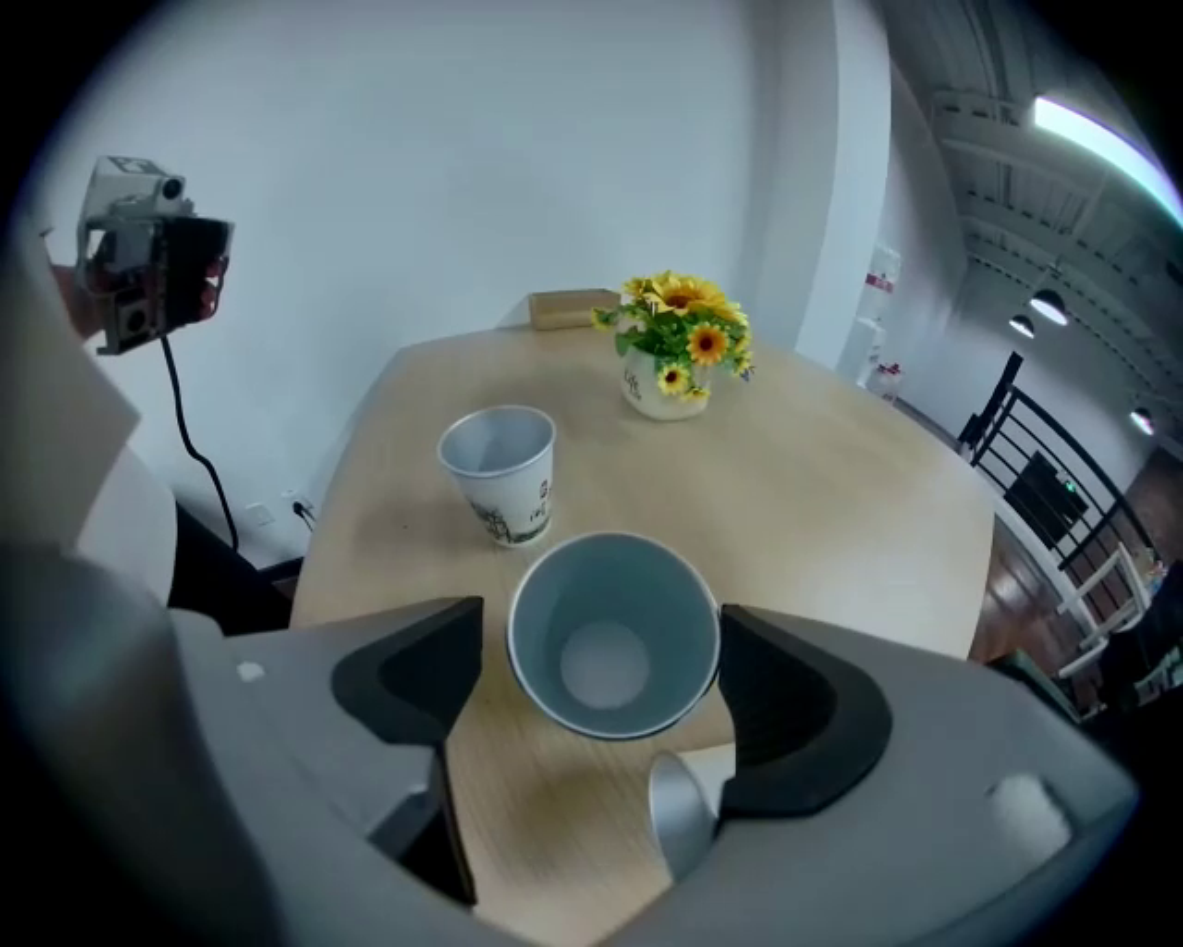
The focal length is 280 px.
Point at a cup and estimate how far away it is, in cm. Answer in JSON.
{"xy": [500, 452], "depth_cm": 20.1}
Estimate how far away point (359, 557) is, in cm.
19.1
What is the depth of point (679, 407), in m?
0.325
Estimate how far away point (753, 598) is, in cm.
17.6
